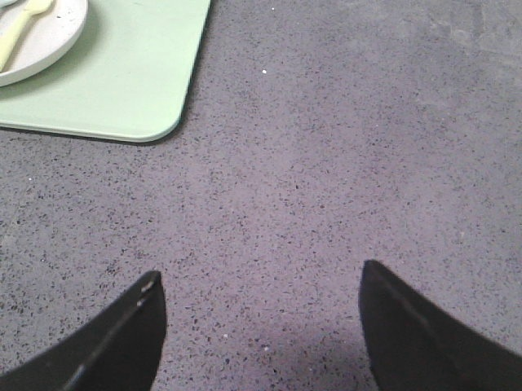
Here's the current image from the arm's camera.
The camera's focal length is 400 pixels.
- the plate at (55, 30) vertical misalignment, end effector frame (millimeters; count up as positive): 75
- the plate at (55, 30) lateral position vs fingertips (millimeters; use signs: + is right): -216
- the plate at (55, 30) along-axis offset from fingertips (millimeters): 349
